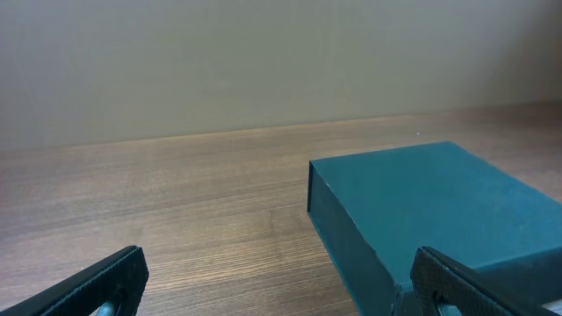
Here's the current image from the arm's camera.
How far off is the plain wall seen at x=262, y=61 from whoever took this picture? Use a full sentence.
The plain wall seen at x=262, y=61 has a depth from the camera of 22.3 inches.
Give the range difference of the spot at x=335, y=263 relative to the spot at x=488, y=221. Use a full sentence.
Along the viewing axis, the spot at x=335, y=263 lies beyond the spot at x=488, y=221 by 2.3 inches.
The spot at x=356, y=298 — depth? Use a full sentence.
The distance from the camera to the spot at x=356, y=298 comes out to 10.5 inches.
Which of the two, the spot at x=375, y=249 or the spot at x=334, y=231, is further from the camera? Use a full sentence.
Comparing how far the spot at x=375, y=249 and the spot at x=334, y=231 are from the camera, the farther is the spot at x=334, y=231.
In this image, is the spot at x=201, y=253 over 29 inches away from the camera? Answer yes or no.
no
